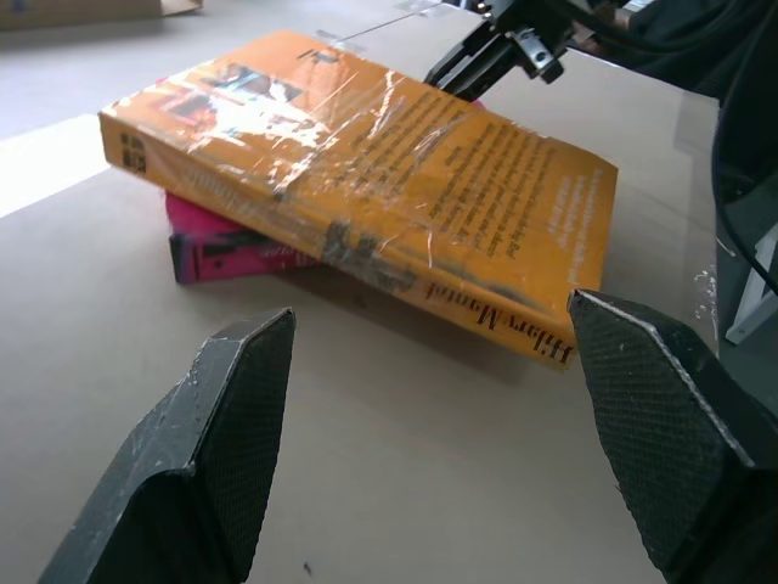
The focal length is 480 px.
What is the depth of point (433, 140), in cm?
24.0
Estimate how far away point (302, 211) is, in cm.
18.3
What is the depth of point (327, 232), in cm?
18.4
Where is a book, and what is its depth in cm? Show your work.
Position in the image: (474, 215)
Edges: (158, 82), (601, 272)
Span in pixels = sqrt((601 - 158)^2 + (272 - 82)^2) = 482 px
True span ≈ 21.4 cm
Depth = focal length * true span / span in pixels = 480 * 21.4 / 482 = 21.3 cm
